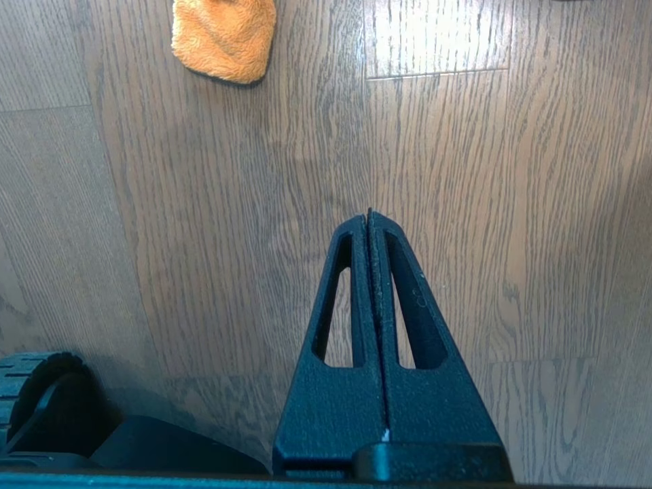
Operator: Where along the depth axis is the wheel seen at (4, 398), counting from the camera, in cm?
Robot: approx. 39.6 cm
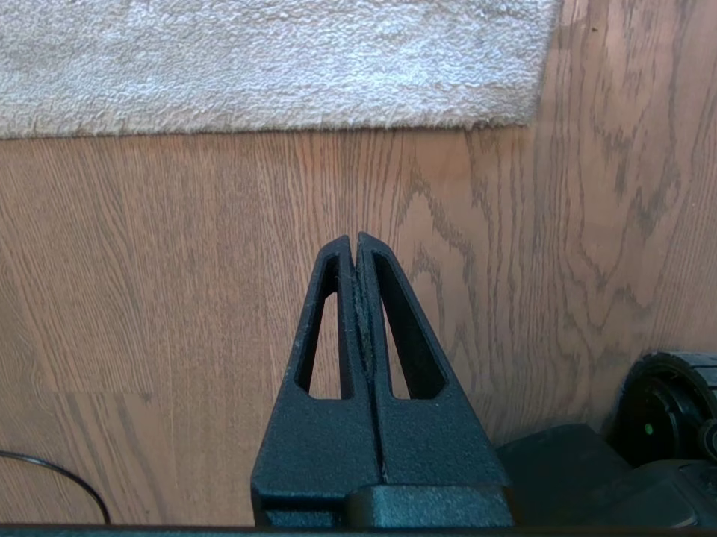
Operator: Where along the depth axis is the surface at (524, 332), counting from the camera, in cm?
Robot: approx. 50.7 cm
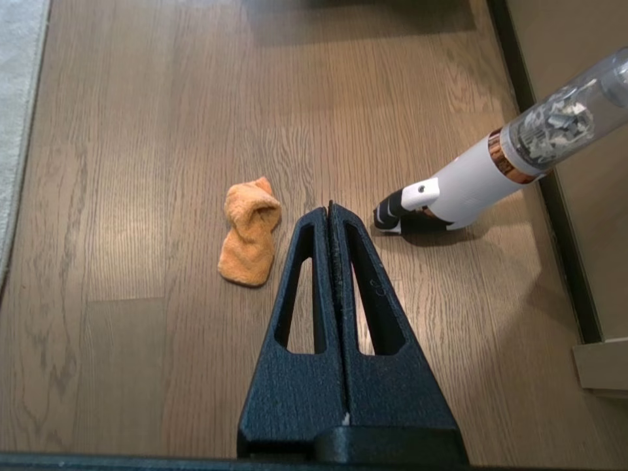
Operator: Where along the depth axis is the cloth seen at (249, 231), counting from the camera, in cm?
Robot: approx. 63.9 cm
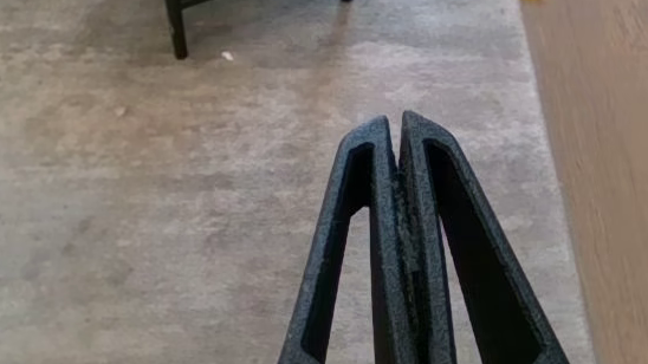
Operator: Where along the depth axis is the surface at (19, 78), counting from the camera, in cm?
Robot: approx. 163.4 cm
